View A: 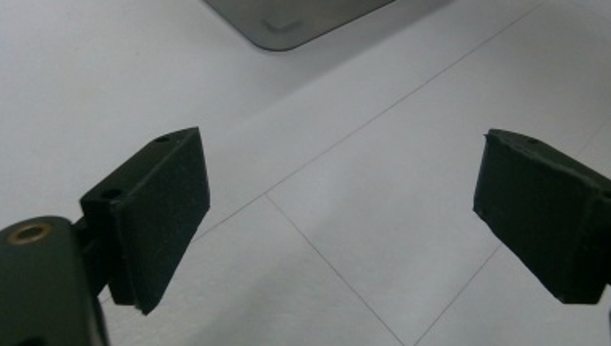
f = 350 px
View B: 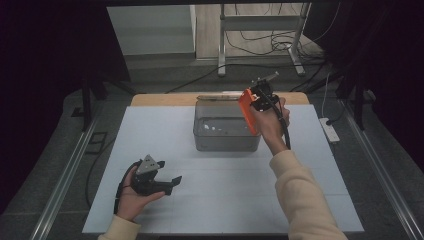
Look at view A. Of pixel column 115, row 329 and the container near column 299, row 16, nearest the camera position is pixel column 115, row 329.
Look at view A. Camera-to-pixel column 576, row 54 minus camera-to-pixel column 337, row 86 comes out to 34 mm.
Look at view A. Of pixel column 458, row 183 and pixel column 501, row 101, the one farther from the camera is pixel column 501, row 101.
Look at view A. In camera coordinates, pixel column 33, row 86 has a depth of 200 mm.
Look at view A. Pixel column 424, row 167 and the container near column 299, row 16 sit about 139 mm from each other.
